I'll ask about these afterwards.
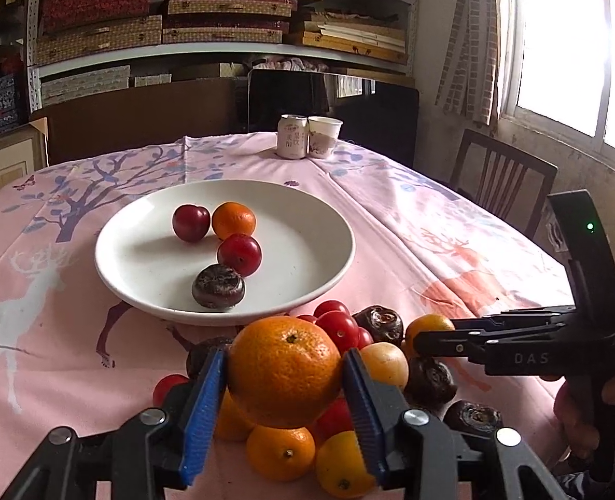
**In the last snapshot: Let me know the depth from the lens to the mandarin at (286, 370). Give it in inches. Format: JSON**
{"estimate_in": 4.0}

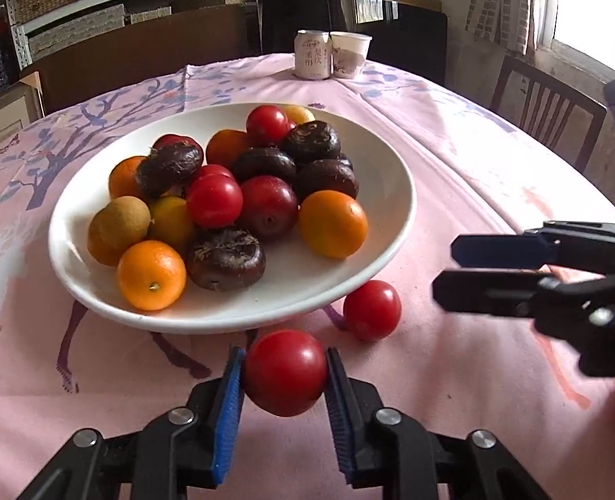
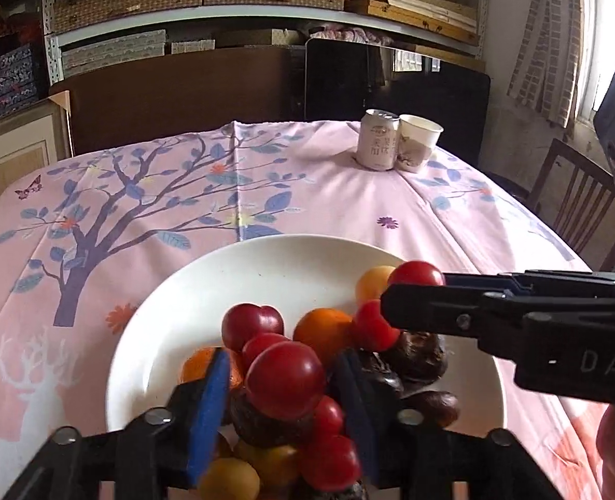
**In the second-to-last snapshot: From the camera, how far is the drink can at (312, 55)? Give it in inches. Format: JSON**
{"estimate_in": 18.8}

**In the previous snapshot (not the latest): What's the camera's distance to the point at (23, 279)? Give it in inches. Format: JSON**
{"estimate_in": 6.7}

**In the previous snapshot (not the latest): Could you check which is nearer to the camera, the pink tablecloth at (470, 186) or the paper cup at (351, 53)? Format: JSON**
{"estimate": "pink tablecloth"}

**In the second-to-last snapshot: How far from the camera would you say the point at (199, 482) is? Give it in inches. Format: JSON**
{"estimate_in": 2.3}

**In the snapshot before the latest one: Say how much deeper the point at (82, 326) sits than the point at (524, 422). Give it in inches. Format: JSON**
{"estimate_in": 1.4}

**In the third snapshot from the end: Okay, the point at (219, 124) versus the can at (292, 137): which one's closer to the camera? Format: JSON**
{"estimate": "can at (292, 137)"}

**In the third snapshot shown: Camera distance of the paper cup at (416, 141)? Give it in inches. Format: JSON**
{"estimate_in": 18.7}

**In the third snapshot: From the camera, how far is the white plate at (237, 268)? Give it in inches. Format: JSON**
{"estimate_in": 9.9}

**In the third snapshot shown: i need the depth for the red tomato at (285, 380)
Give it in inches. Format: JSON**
{"estimate_in": 4.0}

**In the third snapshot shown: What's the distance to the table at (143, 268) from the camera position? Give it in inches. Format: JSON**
{"estimate_in": 10.8}

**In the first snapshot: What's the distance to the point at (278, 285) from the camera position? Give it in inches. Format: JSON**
{"estimate_in": 11.2}

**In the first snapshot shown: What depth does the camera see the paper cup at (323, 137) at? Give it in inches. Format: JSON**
{"estimate_in": 25.6}

